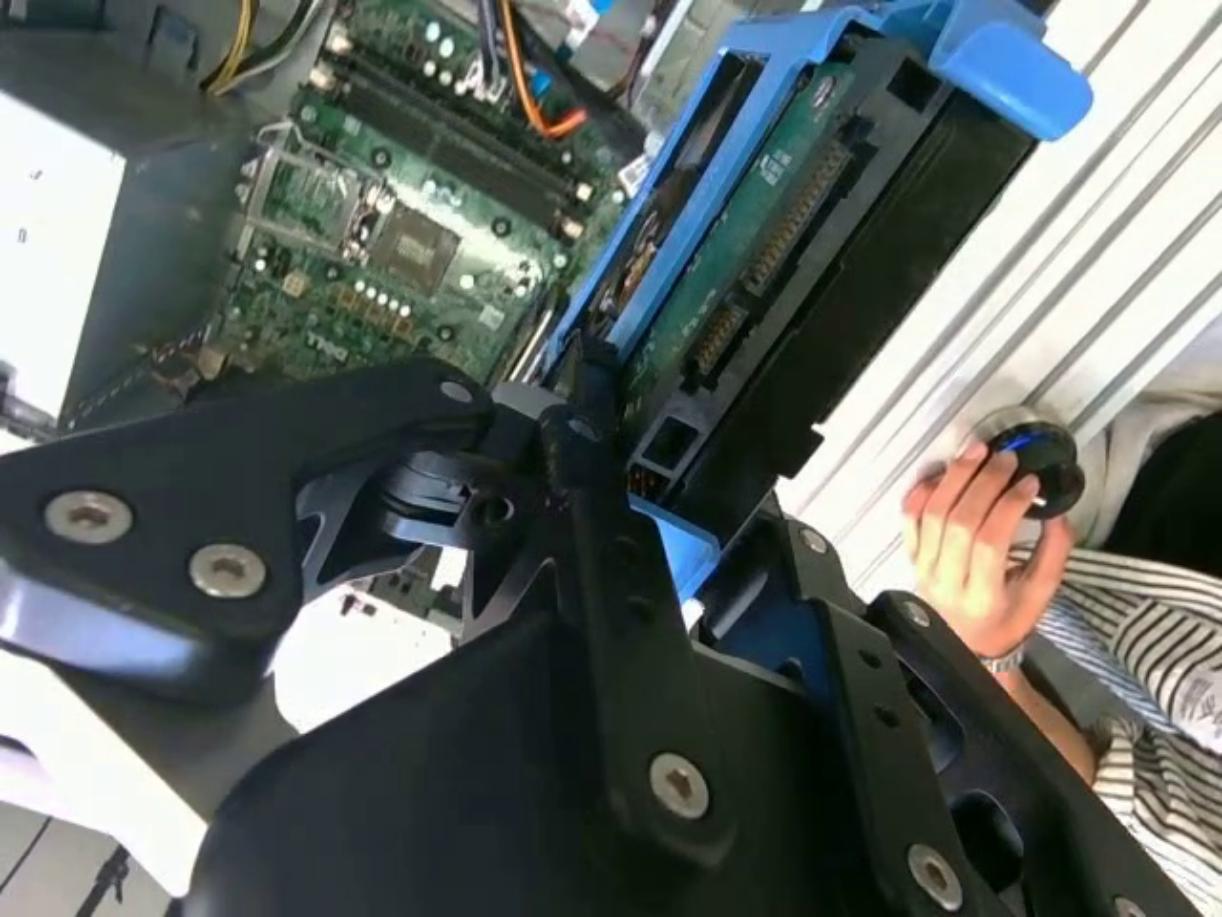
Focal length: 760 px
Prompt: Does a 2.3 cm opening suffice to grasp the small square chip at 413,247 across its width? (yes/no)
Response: No.

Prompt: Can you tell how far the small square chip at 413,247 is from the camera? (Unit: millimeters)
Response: ~442 mm.

